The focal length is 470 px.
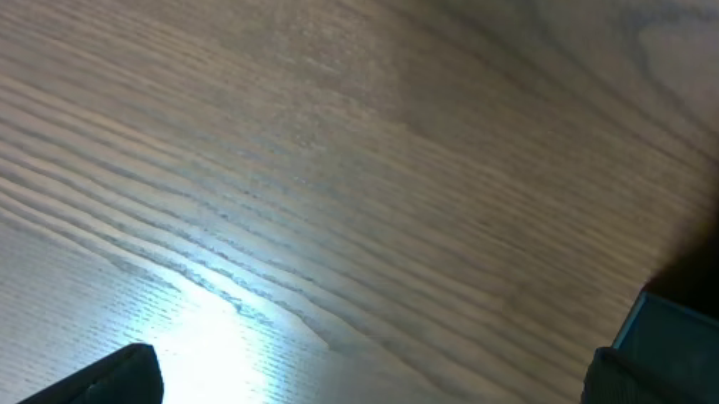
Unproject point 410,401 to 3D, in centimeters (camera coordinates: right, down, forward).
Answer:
(3.2, 12.7, 29.2)

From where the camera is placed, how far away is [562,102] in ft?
0.909

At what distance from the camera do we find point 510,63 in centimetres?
27.4

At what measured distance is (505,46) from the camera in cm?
27.2

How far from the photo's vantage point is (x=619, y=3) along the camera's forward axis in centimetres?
27.3

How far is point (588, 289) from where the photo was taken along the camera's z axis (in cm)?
29.0

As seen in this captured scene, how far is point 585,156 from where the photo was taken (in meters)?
0.281

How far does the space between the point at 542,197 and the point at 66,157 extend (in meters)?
0.282

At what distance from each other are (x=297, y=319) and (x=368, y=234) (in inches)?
2.66

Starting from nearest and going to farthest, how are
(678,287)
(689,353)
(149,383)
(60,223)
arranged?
1. (149,383)
2. (689,353)
3. (60,223)
4. (678,287)

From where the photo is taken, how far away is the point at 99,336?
279 millimetres

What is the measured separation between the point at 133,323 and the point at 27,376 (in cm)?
7.2

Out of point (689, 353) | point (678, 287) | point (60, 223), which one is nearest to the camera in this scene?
point (689, 353)

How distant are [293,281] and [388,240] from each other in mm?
63

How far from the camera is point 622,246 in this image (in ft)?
0.945

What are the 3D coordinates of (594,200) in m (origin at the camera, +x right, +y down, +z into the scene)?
(0.146, -0.001, 0.284)

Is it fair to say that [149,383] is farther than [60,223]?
No

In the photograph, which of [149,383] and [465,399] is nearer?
[149,383]

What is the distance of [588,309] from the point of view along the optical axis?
0.291m

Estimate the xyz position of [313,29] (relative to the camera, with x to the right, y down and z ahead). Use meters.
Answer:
(-0.026, -0.099, 0.267)

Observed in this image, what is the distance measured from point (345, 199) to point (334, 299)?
0.202 ft

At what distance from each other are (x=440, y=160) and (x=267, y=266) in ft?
0.398
